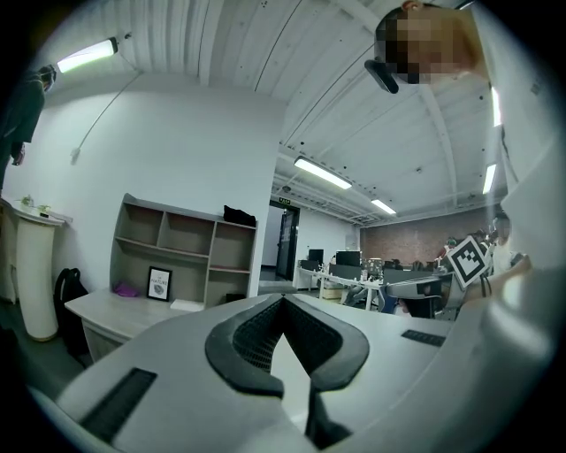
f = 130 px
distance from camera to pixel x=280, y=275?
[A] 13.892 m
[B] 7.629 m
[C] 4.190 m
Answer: C
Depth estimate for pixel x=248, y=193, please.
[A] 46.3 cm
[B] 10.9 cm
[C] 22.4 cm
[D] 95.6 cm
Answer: D
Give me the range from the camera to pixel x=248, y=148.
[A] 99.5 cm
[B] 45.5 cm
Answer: A
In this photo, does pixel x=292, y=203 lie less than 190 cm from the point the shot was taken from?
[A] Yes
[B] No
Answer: B
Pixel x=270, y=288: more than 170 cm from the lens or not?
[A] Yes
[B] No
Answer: A
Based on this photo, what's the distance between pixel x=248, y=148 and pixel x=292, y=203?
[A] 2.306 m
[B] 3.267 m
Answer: B
